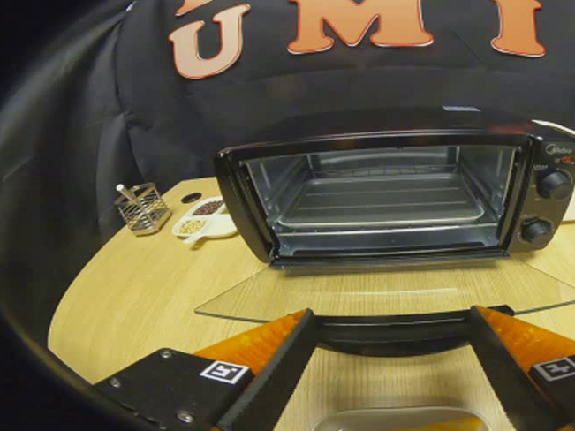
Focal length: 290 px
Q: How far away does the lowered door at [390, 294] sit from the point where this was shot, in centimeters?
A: 28.9 cm
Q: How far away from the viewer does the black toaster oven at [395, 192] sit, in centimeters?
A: 36.9 cm
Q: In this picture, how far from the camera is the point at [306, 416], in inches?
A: 7.5 in
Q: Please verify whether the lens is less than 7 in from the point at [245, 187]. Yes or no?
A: No
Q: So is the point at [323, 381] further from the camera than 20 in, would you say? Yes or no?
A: No
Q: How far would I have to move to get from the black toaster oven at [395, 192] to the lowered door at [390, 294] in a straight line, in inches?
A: 6.4 in
